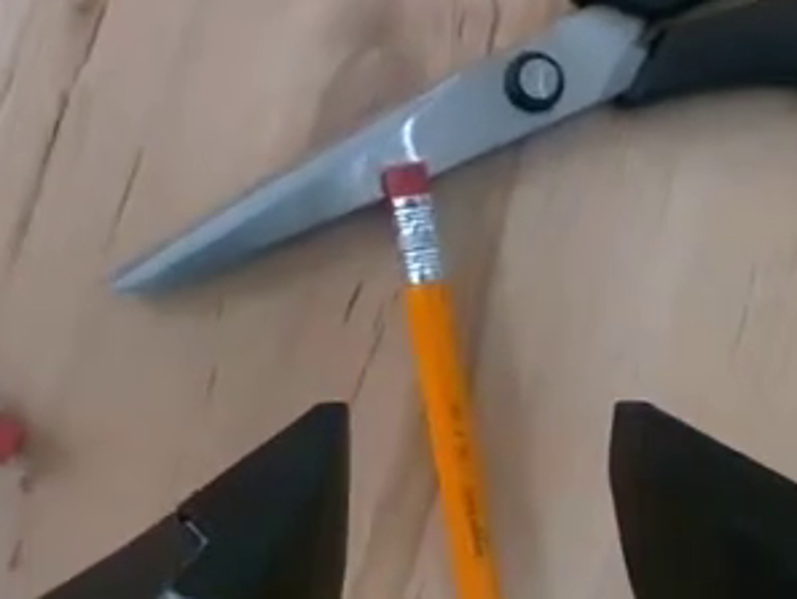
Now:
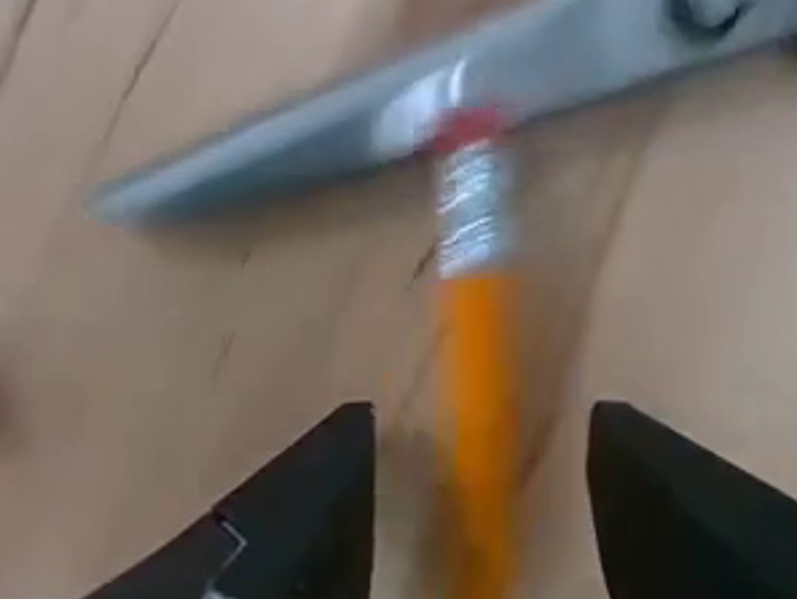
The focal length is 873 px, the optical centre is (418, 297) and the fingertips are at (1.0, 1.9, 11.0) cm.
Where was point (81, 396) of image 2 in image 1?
[113, 428]
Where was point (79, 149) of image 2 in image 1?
[92, 249]
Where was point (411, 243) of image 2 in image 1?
[343, 286]
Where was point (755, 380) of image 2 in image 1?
[621, 356]
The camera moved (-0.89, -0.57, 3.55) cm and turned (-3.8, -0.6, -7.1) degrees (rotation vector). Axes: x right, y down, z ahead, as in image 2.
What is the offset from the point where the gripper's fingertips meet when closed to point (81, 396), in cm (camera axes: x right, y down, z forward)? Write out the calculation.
Match in image 1: (113, 428)
Lens distortion: small
Corrected for the turn = (113, 428) rotated by (3.8, 0.6, 7.1) degrees = (115, 331)
Shift in y = 331 - 396 = -65 px
Pixels from centre = 331 - 297 = 34 px
Depth = (focal length * move down - pixels from centre * move ahead) / shift = (873 * (-0.57) - 34 * 3.55) / (-65) = (-497.61 - 120.7) / (-65) = -618.31 / (-65) = 9.5 cm
Right of the camera = (x - centre x) * depth / focal length = (81 - 418) * 9.5 / 873 = -3.7 cm
Down from the camera = (y - centre y) * depth / focal length = (396 - 297) * 9.5 / 873 = 1.1 cm
Offset = (right, down, depth) - fingertips = (-3.7, 1.1, 9.5) - (1.0, 1.9, 11.0) = (-4.7, -0.8, -1.5) cm
Would closing now pinch that exact spot? maybe
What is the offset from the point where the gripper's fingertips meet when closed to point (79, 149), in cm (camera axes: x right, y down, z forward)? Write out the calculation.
Match in image 1: (92, 249)
Lens distortion: small
Corrected for the turn = (92, 249) rotated by (3.8, 0.6, 7.1) degrees = (112, 151)
Shift in x = 112 - 79 = 33 px
Pixels from centre = 112 - 418 = -306 px
Depth = (focal length * move right - pixels from centre * move ahead) / shift = (873 * (-0.89) - (-306) * 3.55) / 33 = (-776.97 - (-1086.3)) / 33 = 309.33 / 33 = 9.4 cm
Right of the camera = (x - centre x) * depth / focal length = (79 - 418) * 9.4 / 873 = -3.7 cm
Down from the camera = (y - centre y) * depth / focal length = (149 - 297) * 9.4 / 873 = -1.6 cm
Offset = (right, down, depth) - fingertips = (-3.7, -1.6, 9.4) - (1.0, 1.9, 11.0) = (-4.7, -3.5, -1.6) cm
Would closing now pinch that exact spot? no
